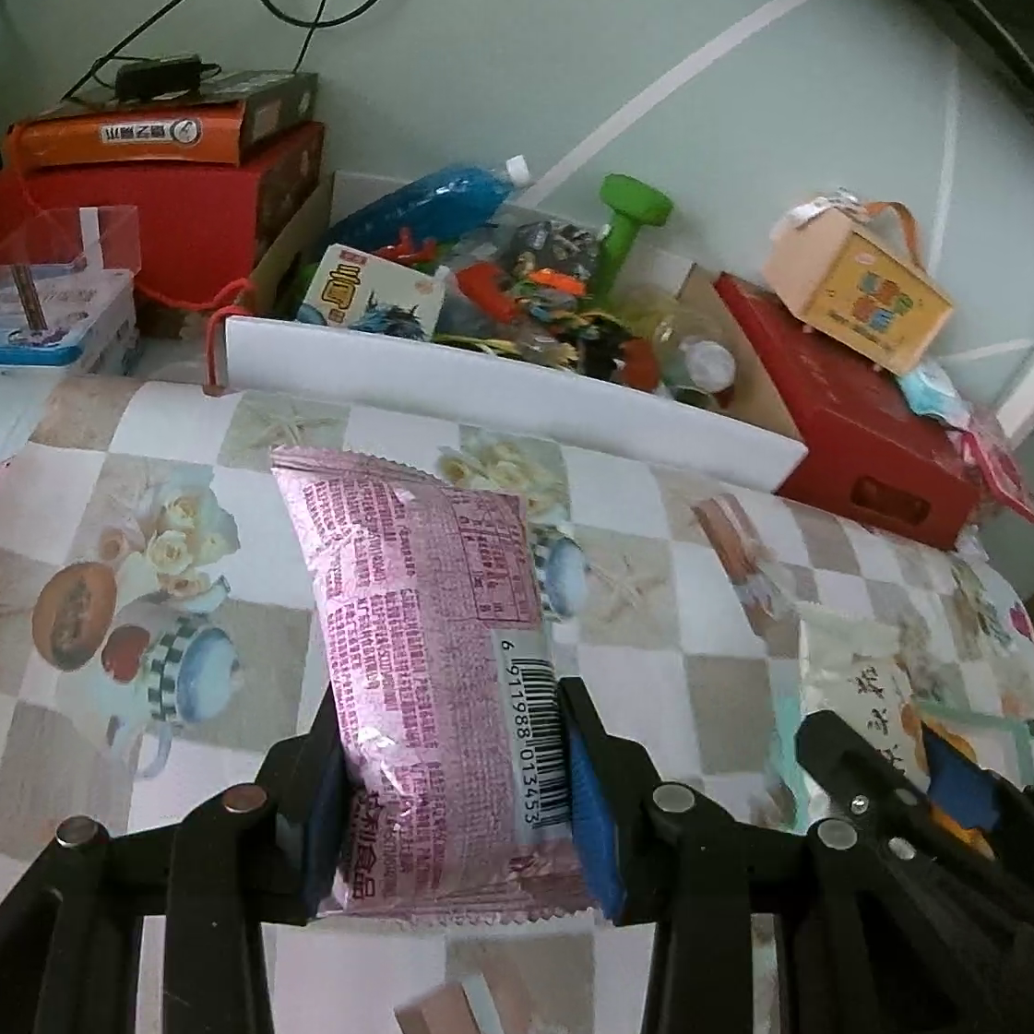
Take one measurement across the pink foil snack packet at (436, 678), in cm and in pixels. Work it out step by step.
Physical span ≈ 3.9 cm
Edge pixels: (334, 693), (550, 662)
Span in the image = √((550 - 334)² + (693 - 662)²) = 218 px
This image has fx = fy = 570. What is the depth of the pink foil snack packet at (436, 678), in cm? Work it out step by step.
Distance = focal length × physical span / span in the image = 570 × 3.9 / 218 = 10.2 cm
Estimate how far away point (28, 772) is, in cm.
16.8
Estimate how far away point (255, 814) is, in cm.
7.1
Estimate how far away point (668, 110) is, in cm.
41.0
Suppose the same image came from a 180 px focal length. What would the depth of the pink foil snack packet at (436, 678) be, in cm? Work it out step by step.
Distance = focal length × physical span / span in the image = 180 × 3.9 / 218 = 3.2 cm
